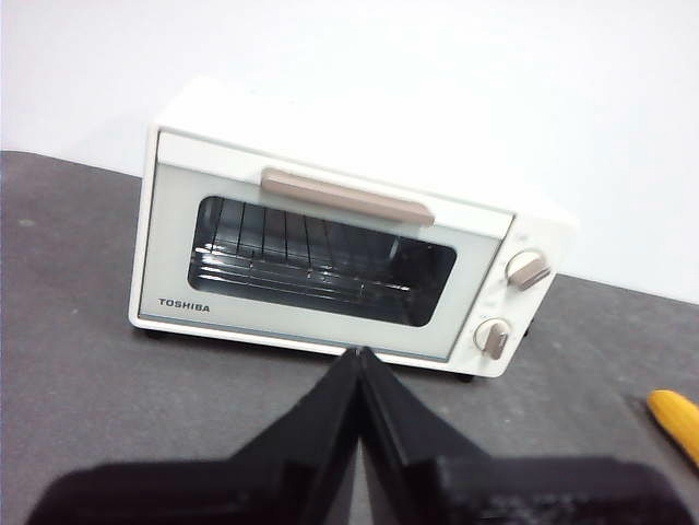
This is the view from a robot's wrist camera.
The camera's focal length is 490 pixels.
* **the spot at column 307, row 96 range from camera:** 28.9 in
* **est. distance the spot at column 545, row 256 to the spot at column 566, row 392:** 8.5 in
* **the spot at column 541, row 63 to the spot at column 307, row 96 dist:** 13.8 in
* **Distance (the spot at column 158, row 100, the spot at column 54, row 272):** 13.1 in
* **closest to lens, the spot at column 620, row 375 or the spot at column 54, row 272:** The spot at column 54, row 272
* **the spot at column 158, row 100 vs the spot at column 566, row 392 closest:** The spot at column 566, row 392
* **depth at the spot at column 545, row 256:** 17.2 in
